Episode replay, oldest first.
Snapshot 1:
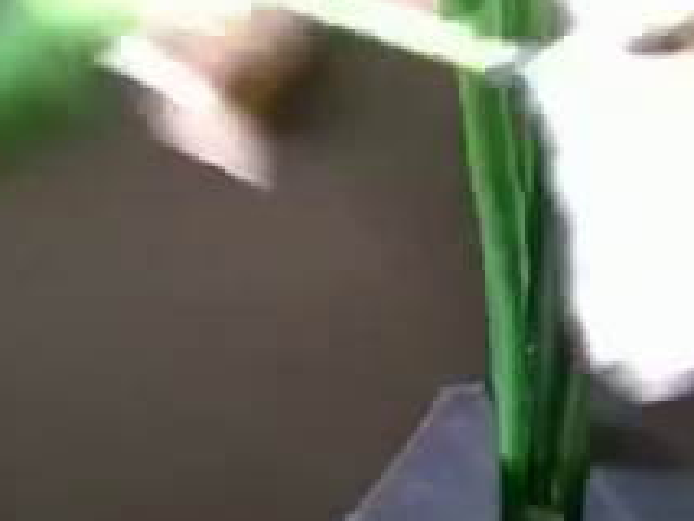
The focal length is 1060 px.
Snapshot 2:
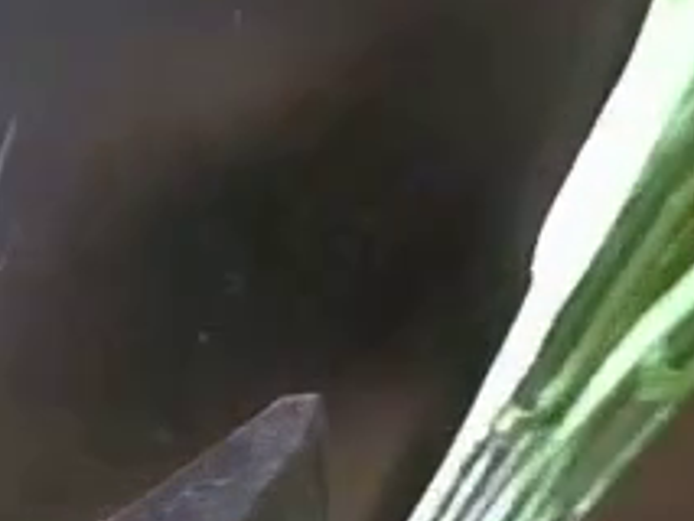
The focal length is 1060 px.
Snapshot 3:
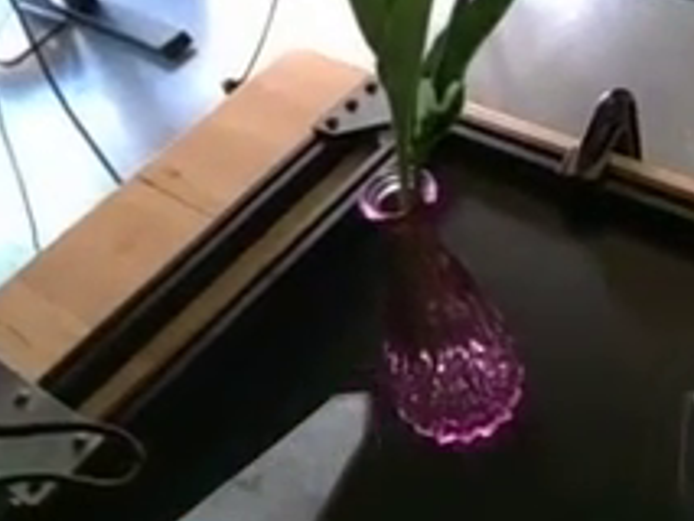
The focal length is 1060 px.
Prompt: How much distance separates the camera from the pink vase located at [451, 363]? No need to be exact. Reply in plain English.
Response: The pink vase located at [451, 363] sits 51 cm from the camera.

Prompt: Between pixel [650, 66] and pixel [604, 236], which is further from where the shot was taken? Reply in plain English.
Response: Seen from the camera, of pixel [604, 236] and pixel [650, 66] the further one is pixel [650, 66].

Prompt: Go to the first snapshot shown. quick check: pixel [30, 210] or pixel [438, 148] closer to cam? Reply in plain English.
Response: Measured from the camera, the closer of pixel [30, 210] and pixel [438, 148] is pixel [438, 148].

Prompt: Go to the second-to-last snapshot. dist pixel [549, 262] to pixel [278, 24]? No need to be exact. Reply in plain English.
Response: Pixel [549, 262] and pixel [278, 24] sit about 4 cm from each other.

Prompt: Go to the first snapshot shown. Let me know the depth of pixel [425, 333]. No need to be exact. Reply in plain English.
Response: Pixel [425, 333] appears at a camera distance of 17 cm.

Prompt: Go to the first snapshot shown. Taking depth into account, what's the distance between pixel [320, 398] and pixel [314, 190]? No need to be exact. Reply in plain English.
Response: The vector from pixel [320, 398] to pixel [314, 190] has a length of 3 cm.

